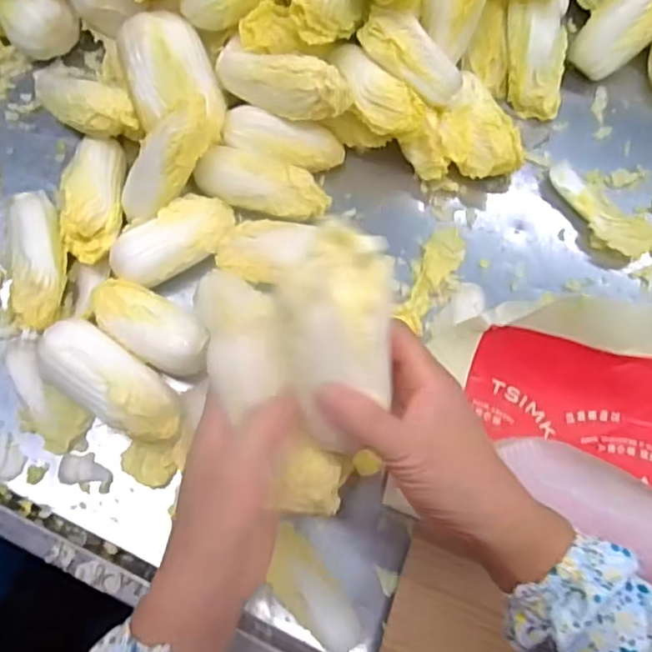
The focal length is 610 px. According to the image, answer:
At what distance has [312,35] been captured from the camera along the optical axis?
0.502 m

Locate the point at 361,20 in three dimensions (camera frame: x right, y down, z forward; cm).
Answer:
(3.0, -25.8, 51.3)

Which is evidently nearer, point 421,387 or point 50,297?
point 421,387

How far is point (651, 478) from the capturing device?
491mm

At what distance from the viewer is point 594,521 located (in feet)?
1.447

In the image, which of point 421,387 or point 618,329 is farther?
point 618,329

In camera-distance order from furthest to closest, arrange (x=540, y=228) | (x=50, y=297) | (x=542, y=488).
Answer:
1. (x=540, y=228)
2. (x=50, y=297)
3. (x=542, y=488)

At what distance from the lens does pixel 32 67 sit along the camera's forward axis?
0.613 metres

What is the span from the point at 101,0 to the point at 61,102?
0.117 metres

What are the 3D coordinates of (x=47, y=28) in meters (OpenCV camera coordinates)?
(-0.264, -0.281, 0.576)

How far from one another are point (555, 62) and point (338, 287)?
422 millimetres

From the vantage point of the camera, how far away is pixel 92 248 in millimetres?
518

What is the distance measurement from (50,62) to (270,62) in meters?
0.258

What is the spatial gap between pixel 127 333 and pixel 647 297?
450mm

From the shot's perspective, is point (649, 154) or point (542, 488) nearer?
point (542, 488)

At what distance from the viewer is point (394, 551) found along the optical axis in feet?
1.540

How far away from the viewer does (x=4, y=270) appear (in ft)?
1.757

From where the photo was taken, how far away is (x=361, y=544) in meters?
0.471

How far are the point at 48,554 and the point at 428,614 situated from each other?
28.4 centimetres

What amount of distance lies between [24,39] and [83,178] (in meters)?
0.169

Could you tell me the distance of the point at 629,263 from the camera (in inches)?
21.88

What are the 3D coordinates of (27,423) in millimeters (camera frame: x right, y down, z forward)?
(-246, 80, 502)

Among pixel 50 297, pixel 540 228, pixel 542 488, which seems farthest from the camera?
pixel 540 228
